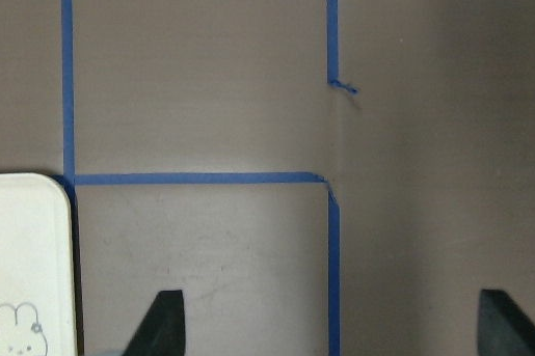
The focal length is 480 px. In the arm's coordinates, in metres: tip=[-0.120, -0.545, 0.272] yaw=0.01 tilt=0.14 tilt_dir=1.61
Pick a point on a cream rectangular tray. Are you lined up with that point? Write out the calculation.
Cream rectangular tray: pixel (10, 270)
Going straight down, the gripper lands at: (317, 197)
Gap right in the picture: about -0.281 m
Gap up in the picture: about -0.063 m
Picture right, in the arm's axes = (cos(yaw), sin(yaw)) = (cos(0.01), sin(0.01)) = (1.000, 0.010)
Picture up, in the arm's axes = (-sin(yaw), cos(yaw)) = (-0.010, 1.000)
Move = gap right * picture right + gap up * picture up = -0.281 * (1.000, 0.010) + (-0.063) * (-0.010, 1.000) = (-0.280, -0.066) m
Target = tip + move = (-0.120, -0.545) + (-0.280, -0.066) = (-0.400, -0.611) m
Length of the move = sqrt((-0.280)^2 + (-0.066)^2) = 0.288 m
Lined up (within 0.02 m)? 0.288 >= 0.02, so no
